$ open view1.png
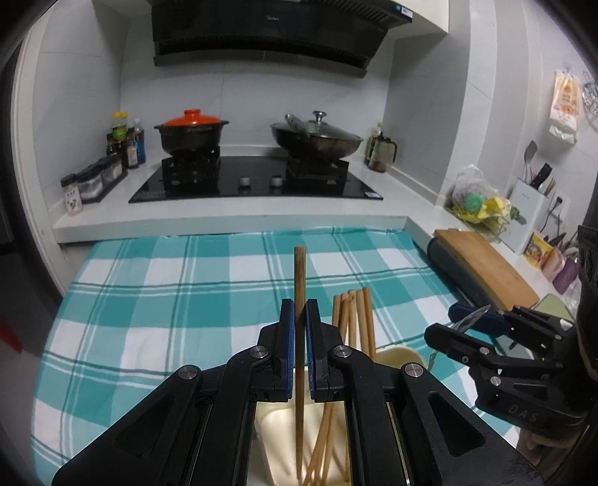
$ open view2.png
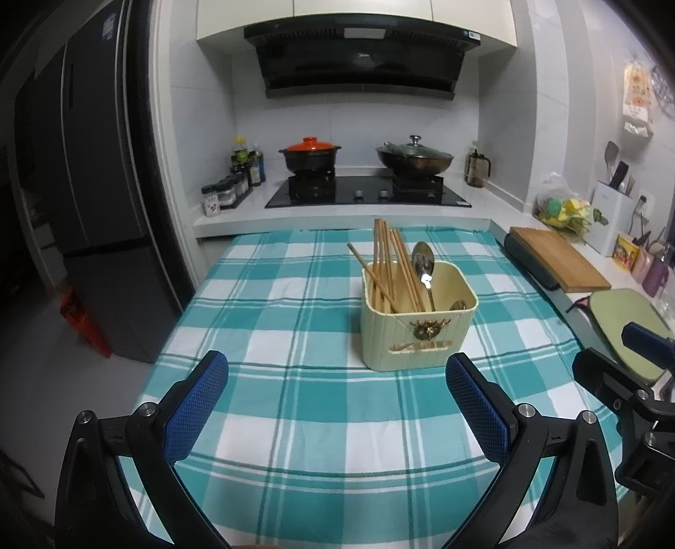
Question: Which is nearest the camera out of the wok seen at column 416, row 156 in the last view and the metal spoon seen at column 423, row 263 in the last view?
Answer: Pretty sure it's the metal spoon.

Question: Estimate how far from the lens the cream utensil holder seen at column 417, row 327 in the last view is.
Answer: Depth: 32.4 centimetres.

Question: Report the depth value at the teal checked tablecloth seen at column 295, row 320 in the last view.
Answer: It's roughly 48.6 centimetres from the lens.

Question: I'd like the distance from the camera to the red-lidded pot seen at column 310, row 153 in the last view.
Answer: I'd say 87.7 centimetres.

